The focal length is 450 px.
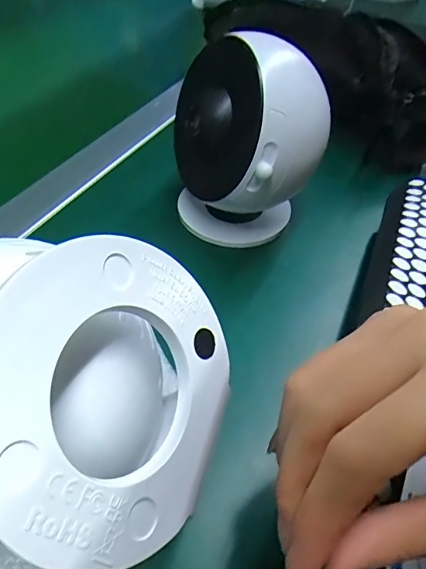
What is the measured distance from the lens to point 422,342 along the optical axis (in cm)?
12.8

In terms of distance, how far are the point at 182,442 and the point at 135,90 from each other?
1.097 meters

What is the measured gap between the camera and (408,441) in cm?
11.4

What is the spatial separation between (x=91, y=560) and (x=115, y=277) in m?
0.070

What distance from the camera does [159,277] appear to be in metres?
0.136

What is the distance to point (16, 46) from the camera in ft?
3.596

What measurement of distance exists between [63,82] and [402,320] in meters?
1.220

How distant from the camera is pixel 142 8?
88.3cm

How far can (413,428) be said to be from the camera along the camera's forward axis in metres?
0.114

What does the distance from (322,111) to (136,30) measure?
83.8 centimetres

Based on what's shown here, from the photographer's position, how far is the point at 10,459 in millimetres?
96

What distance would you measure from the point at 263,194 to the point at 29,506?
0.703 feet

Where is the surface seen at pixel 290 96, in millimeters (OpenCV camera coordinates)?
(49, -119, 283)

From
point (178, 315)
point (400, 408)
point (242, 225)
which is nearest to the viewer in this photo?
point (400, 408)

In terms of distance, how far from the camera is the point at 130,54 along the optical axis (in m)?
1.008

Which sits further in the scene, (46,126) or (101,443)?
(46,126)

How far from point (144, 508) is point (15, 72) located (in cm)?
129.0

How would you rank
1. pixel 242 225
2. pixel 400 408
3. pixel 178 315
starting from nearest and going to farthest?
pixel 400 408, pixel 178 315, pixel 242 225

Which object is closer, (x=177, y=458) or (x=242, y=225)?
(x=177, y=458)

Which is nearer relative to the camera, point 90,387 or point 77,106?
point 90,387

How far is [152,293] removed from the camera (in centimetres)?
13.3

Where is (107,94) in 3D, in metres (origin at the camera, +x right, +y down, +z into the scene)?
(-0.267, -0.480, 1.124)

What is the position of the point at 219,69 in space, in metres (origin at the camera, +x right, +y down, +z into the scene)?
(0.004, -0.128, 0.265)
